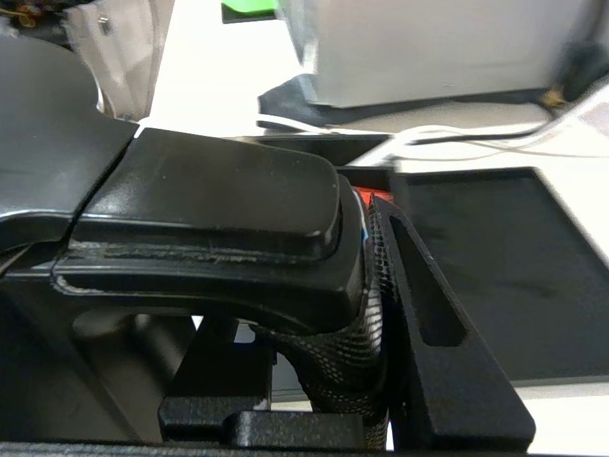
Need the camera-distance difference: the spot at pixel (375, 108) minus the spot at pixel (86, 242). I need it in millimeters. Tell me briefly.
Around 488 millimeters deeper.
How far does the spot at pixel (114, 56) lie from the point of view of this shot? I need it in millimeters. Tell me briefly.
1444 millimeters.
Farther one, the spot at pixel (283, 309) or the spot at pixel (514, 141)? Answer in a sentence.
The spot at pixel (514, 141) lies farther out.
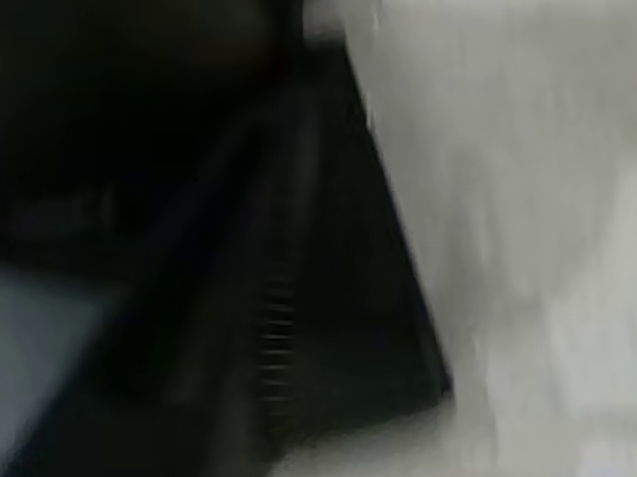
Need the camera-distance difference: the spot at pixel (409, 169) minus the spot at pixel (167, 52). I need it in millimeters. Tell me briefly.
Around 53 millimeters deeper.
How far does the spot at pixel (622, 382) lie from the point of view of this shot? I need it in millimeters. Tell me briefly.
255 millimeters.
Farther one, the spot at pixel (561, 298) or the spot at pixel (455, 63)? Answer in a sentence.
The spot at pixel (455, 63) lies farther out.
